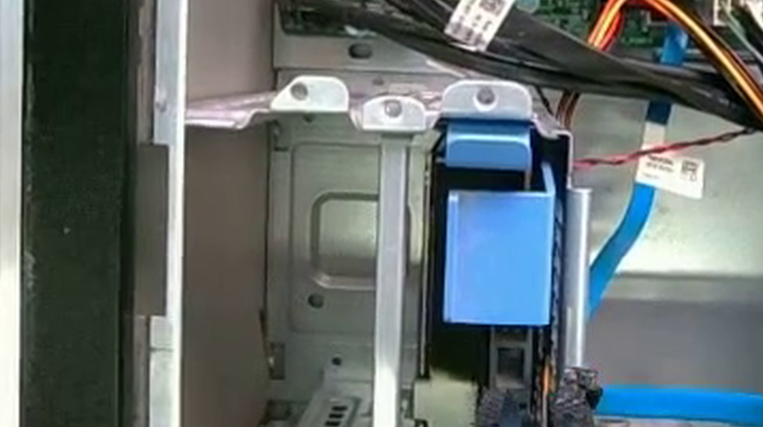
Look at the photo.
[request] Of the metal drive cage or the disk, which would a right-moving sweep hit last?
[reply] the disk
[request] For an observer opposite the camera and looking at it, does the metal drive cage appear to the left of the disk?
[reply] no
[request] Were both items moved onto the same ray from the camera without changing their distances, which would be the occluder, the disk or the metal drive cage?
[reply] the disk
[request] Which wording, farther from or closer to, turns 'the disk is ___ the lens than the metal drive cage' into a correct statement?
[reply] closer to
